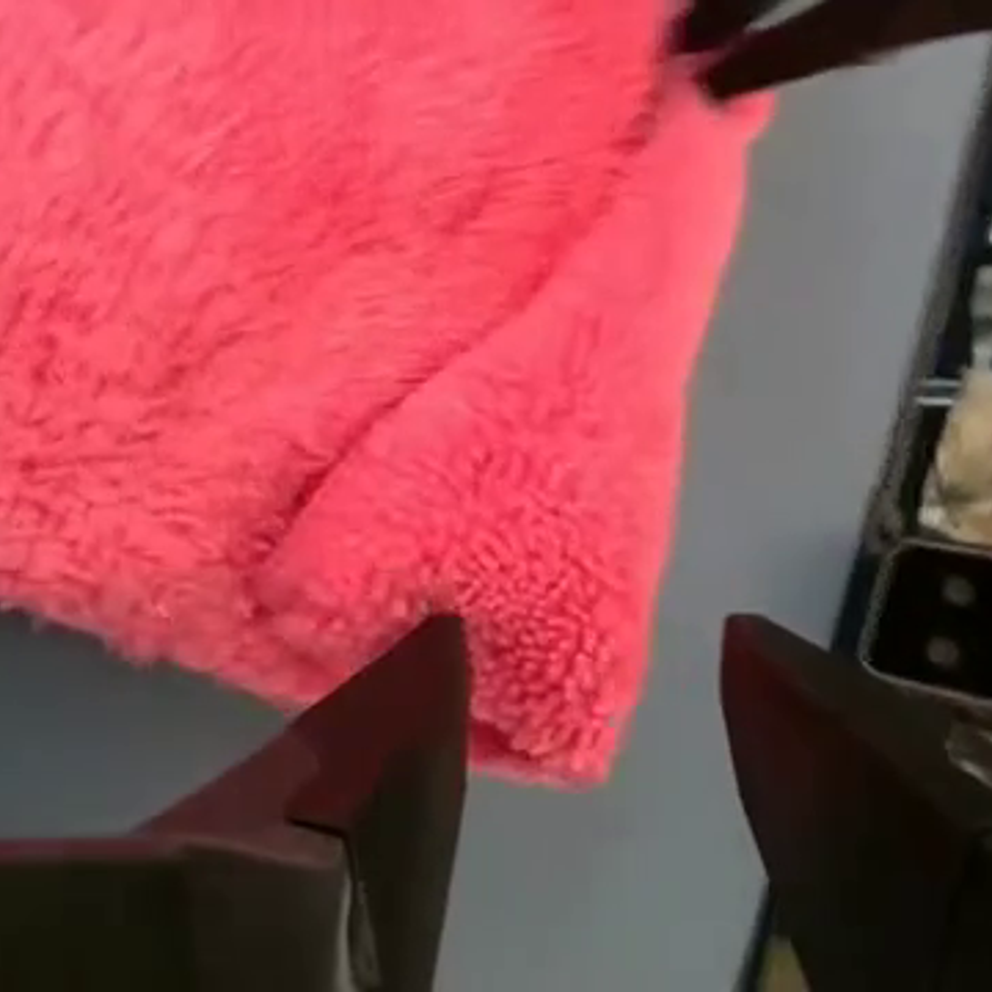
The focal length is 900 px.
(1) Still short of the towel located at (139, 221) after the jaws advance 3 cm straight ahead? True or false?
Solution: False.
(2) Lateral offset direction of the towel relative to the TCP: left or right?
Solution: Looks like left.
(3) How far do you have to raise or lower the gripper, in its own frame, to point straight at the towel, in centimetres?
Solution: 5.1 cm up.
